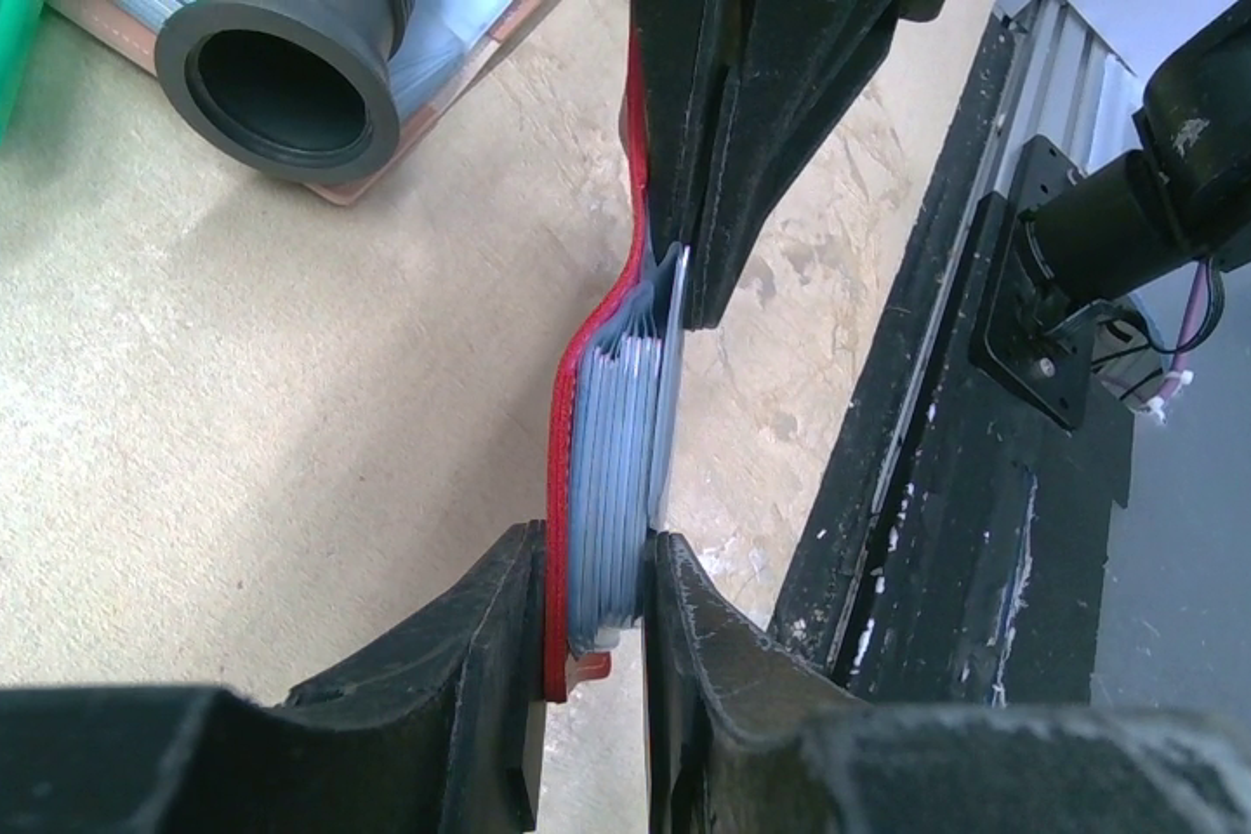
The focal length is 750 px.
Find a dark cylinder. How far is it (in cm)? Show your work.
Pixel: (271, 65)
Edges: (165, 92), (390, 92)
Apparent size = 390 - 165 = 225 px
Real size ~ 5.5 cm
Distance from the camera = focal length * real size / apparent size = 750 * 5.5 / 225 = 18.3 cm
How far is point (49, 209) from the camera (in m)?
0.19
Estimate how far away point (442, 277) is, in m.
0.24
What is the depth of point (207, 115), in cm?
18.8
